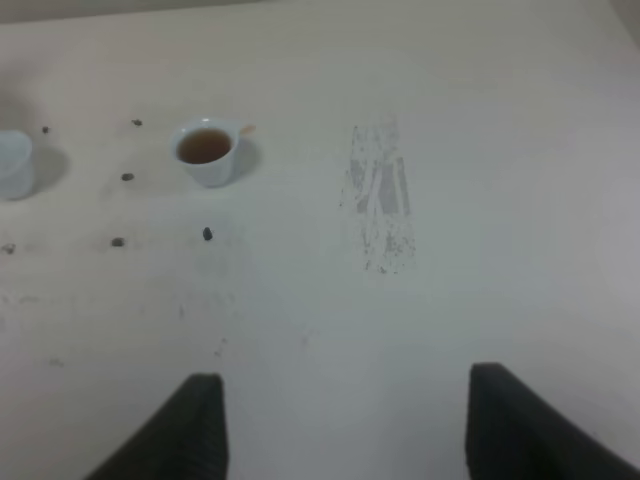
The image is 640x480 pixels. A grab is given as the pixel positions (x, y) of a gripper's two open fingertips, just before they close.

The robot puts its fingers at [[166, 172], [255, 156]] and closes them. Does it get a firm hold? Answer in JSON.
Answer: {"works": true}

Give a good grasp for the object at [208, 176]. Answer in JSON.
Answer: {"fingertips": [[164, 177], [256, 154]]}

